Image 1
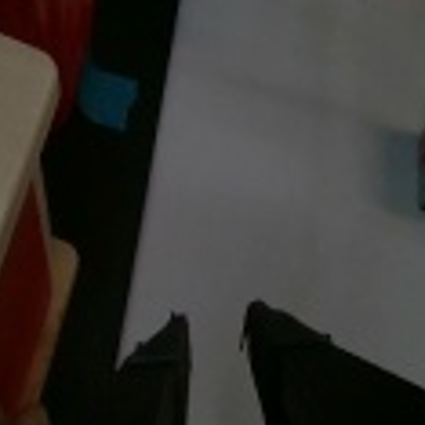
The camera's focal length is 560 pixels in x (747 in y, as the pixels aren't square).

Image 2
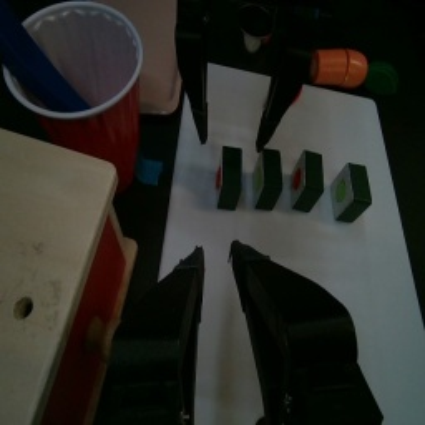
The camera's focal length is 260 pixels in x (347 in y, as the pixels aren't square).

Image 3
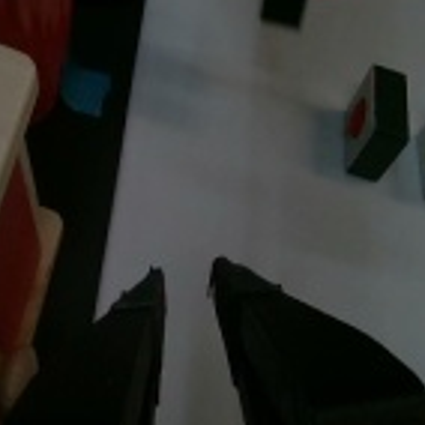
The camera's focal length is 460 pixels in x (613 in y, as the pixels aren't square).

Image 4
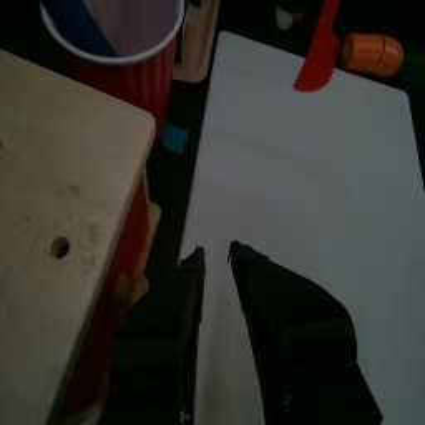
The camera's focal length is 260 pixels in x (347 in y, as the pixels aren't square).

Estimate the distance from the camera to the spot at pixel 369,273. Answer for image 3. 26.2 centimetres.
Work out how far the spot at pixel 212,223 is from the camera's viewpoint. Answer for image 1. 25.8 centimetres.
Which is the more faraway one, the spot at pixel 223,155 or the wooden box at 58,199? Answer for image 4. The spot at pixel 223,155.
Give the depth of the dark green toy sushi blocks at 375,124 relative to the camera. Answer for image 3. 25.2 centimetres.
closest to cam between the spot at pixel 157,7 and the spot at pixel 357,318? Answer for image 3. The spot at pixel 357,318.
